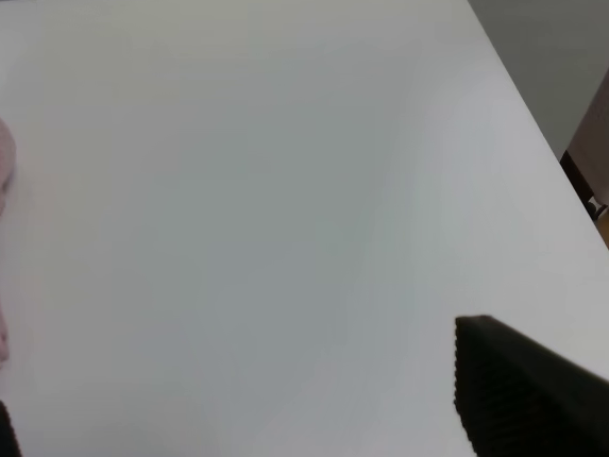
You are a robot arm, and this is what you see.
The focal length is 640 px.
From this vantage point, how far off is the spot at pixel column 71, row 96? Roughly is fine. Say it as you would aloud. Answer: five hundred five millimetres
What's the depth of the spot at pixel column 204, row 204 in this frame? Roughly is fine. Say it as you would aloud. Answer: four hundred thirty-one millimetres
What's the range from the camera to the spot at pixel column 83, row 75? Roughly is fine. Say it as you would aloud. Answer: five hundred twenty-two millimetres
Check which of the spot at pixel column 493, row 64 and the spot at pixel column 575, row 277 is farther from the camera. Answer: the spot at pixel column 493, row 64
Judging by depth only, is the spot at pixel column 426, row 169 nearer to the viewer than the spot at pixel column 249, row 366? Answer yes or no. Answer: no
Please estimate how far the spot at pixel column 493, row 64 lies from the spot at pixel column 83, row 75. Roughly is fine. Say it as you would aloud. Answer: three hundred thirty-two millimetres
